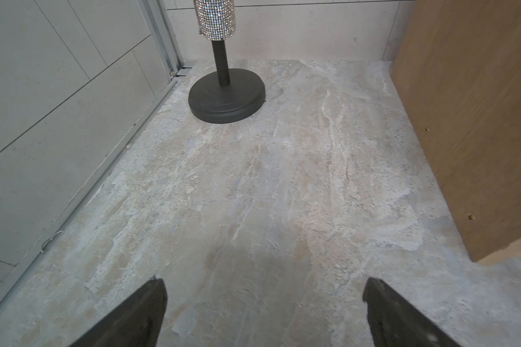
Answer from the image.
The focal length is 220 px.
Operator: If I wanted my jaws lined up with the black round stand seen at x=227, y=99, how far would I slide sideways in cm? No need to be exact. Answer in JSON. Use signs: + is left.
Robot: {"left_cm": 6}
Operator: Moving forward 30 centimeters along where it's aimed, does the hand stay short of the black round stand seen at x=227, y=99? Answer in JSON.
Robot: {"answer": false}
Operator: In the image seen by the wrist camera, must the arm shift upward or downward to aim at the black round stand seen at x=227, y=99? Answer in JSON.
Robot: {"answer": "up"}
